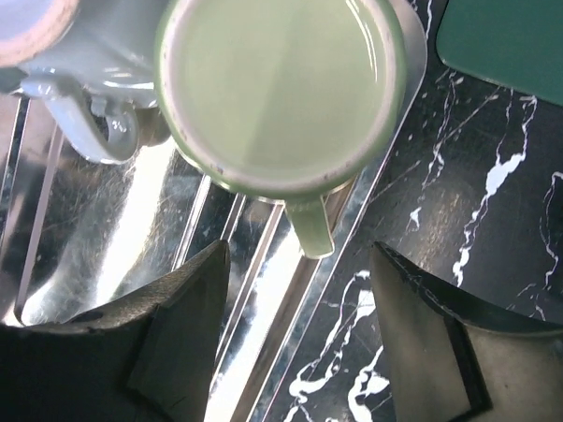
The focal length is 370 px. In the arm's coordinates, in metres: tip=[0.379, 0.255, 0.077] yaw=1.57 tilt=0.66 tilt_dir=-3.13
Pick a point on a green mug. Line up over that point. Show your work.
Green mug: pixel (281, 76)
Where the gripper would land: (298, 247)
Gap right in the image ≈ -0.004 m
Gap up in the image ≈ 0.064 m
Image right, in the arm's axes = (cos(yaw), sin(yaw)) = (cos(1.57), sin(1.57)) = (0.001, 1.000)
Image up, in the arm's axes = (-sin(yaw), cos(yaw)) = (-1.000, 0.001)
Move = gap right * image right + gap up * image up = -0.004 * (0.001, 1.000) + 0.064 * (-1.000, 0.001) = (-0.064, -0.004) m
Target = tip + move = (0.379, 0.255) + (-0.064, -0.004) = (0.315, 0.251) m
Distance to move = sqrt((-0.064)^2 + (-0.004)^2) = 0.064 m
Lined up before moving (within 0.02 m)? 0.064 >= 0.02, so no
